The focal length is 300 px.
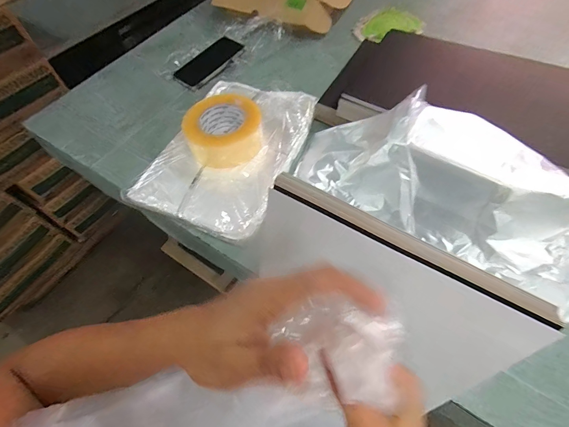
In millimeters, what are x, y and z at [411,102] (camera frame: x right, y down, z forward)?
(175, -153, 409)

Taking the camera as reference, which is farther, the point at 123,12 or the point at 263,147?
the point at 123,12

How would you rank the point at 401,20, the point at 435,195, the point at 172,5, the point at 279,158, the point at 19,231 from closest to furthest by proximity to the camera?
the point at 435,195 → the point at 279,158 → the point at 401,20 → the point at 19,231 → the point at 172,5

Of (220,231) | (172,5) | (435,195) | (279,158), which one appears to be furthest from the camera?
(172,5)

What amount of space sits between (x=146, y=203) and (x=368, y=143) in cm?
36.7

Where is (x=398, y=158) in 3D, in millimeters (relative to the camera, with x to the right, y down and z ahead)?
(157, -76, 408)

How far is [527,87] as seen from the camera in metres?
0.52

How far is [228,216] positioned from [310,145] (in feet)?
0.67

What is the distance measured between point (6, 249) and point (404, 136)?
147.2 centimetres

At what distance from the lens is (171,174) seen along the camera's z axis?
50.9cm

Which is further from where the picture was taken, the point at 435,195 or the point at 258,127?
the point at 258,127

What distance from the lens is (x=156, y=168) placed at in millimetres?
520

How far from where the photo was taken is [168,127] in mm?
624

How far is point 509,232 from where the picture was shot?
1.266 feet

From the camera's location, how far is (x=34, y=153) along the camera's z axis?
1.05 meters

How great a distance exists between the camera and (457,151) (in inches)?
15.17

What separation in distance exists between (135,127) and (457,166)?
60.3 cm

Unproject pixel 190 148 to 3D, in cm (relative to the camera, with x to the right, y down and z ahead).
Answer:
(-16.6, -11.5, 52.4)

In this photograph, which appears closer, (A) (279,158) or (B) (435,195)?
(B) (435,195)

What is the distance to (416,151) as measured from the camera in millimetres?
395

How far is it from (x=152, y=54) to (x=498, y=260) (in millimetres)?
814

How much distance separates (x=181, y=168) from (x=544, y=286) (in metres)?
0.55

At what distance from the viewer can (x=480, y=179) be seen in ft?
1.21
